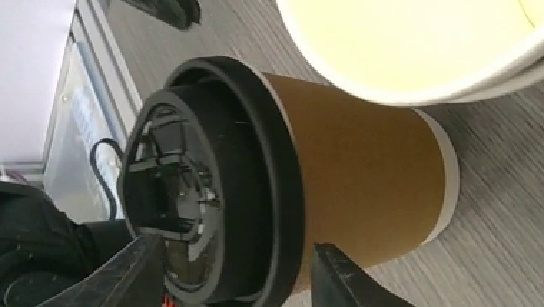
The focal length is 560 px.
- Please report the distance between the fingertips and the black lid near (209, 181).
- 28 mm
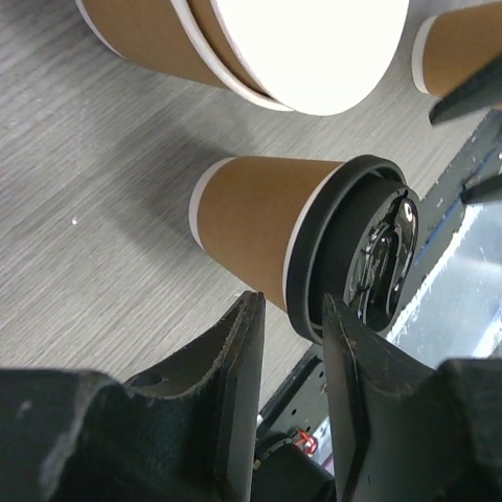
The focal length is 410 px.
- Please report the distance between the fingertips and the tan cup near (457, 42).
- 267 mm
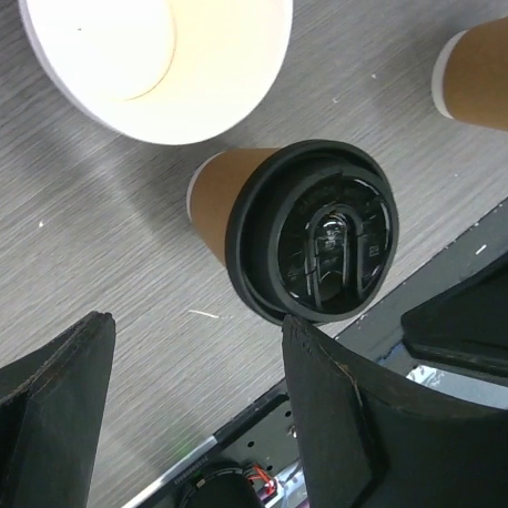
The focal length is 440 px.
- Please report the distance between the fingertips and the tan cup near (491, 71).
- 251 mm
